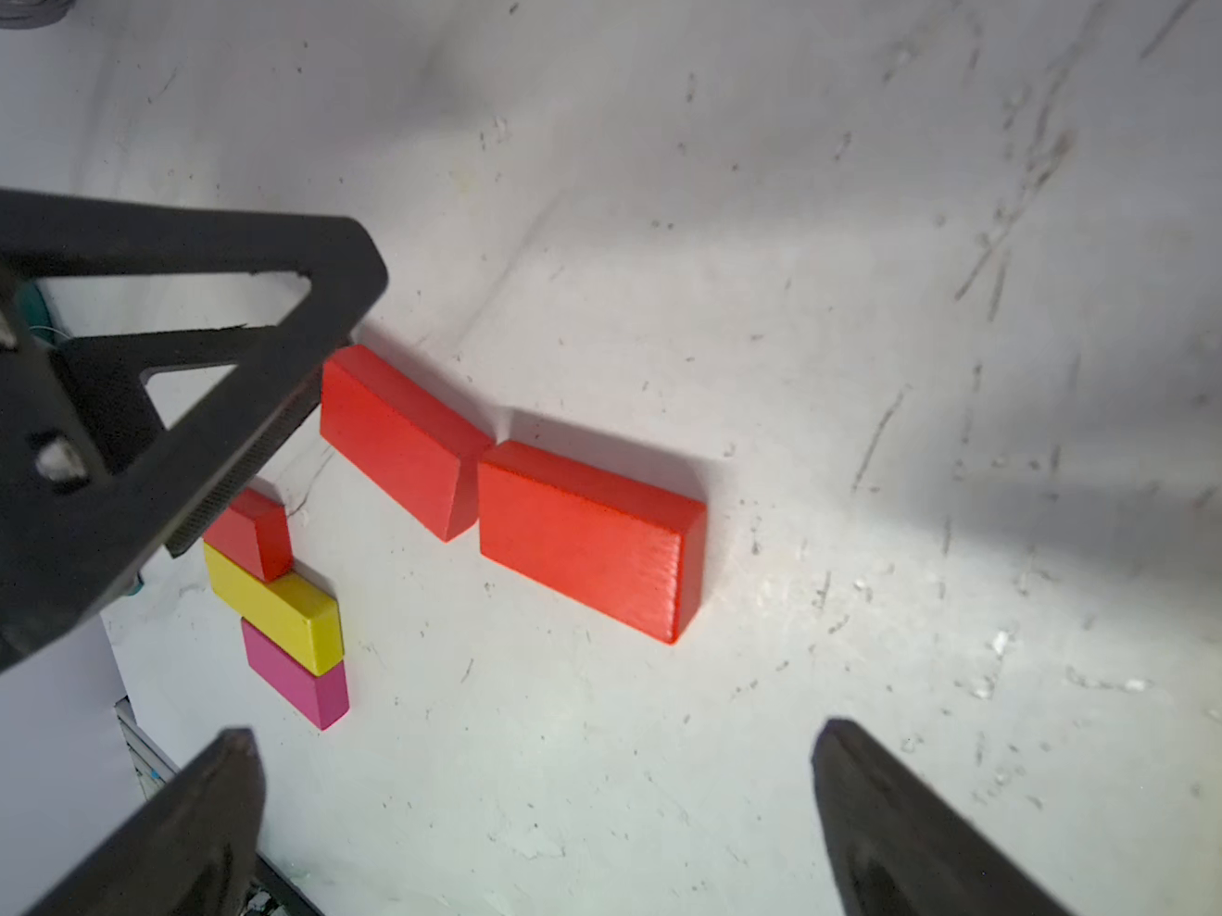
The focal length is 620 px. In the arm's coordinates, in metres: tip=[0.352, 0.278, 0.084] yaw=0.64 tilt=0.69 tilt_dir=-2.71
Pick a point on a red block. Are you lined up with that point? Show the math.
Red block: pixel (595, 533)
Spot straight below the gripper: (699, 581)
Error right in the picture ≈ -0.024 m
Error up in the picture ≈ 0.005 m
Picture right, in the arm's axes = (cos(yaw), sin(yaw)) = (cos(0.64), sin(0.64)) = (0.802, 0.597)
Picture up, in the arm's axes = (-sin(yaw), cos(yaw)) = (-0.597, 0.802)
Move = error right * picture right + error up * picture up = -0.024 * (0.802, 0.597) + 0.005 * (-0.597, 0.802) = (-0.022, -0.010) m
Goal = tip + move = (0.352, 0.278) + (-0.022, -0.010) = (0.330, 0.268) m
Distance to move = sqrt((-0.022)^2 + (-0.010)^2) = 0.024 m
Lined up (within 0.02 m)? 0.024 >= 0.02, so no
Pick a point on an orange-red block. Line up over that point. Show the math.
Orange-red block: pixel (249, 533)
Spot straight below the gripper: (699, 581)
Error right in the picture ≈ -0.196 m
Error up in the picture ≈ -0.057 m, after correcting for the viewing angle (in raw pixels, the point is above the landing spot)
Picture right, in the arm's axes = (cos(yaw), sin(yaw)) = (cos(0.64), sin(0.64)) = (0.802, 0.597)
Picture up, in the arm's axes = (-sin(yaw), cos(yaw)) = (-0.597, 0.802)
Move = error right * picture right + error up * picture up = -0.196 * (0.802, 0.597) + (-0.057) * (-0.597, 0.802) = (-0.123, -0.163) m
Goal = tip + move = (0.352, 0.278) + (-0.123, -0.163) = (0.229, 0.115) m
Distance to move = sqrt((-0.123)^2 + (-0.163)^2) = 0.204 m
Lined up before the move (within 0.02 m)? 0.204 >= 0.02, so no
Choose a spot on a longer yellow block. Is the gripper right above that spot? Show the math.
Longer yellow block: pixel (286, 607)
Spot straight below the gripper: (699, 581)
Error right in the picture ≈ -0.175 m
Error up in the picture ≈ -0.083 m
Picture right, in the arm's axes = (cos(yaw), sin(yaw)) = (cos(0.64), sin(0.64)) = (0.802, 0.597)
Picture up, in the arm's axes = (-sin(yaw), cos(yaw)) = (-0.597, 0.802)
Move = error right * picture right + error up * picture up = -0.175 * (0.802, 0.597) + (-0.083) * (-0.597, 0.802) = (-0.091, -0.171) m
Goal = tip + move = (0.352, 0.278) + (-0.091, -0.171) = (0.261, 0.107) m
Distance to move = sqrt((-0.091)^2 + (-0.171)^2) = 0.194 m
Lined up (within 0.02 m)? 0.194 >= 0.02, so no
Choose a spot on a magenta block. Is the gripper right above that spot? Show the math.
Magenta block: pixel (317, 696)
Spot straight below the gripper: (699, 581)
Error right in the picture ≈ -0.161 m
Error up in the picture ≈ -0.119 m
Picture right, in the arm's axes = (cos(yaw), sin(yaw)) = (cos(0.64), sin(0.64)) = (0.802, 0.597)
Picture up, in the arm's axes = (-sin(yaw), cos(yaw)) = (-0.597, 0.802)
Move = error right * picture right + error up * picture up = -0.161 * (0.802, 0.597) + (-0.119) * (-0.597, 0.802) = (-0.058, -0.192) m
Goal = tip + move = (0.352, 0.278) + (-0.058, -0.192) = (0.294, 0.086) m
Distance to move = sqrt((-0.058)^2 + (-0.192)^2) = 0.201 m
Lined up (within 0.02 m)? 0.201 >= 0.02, so no
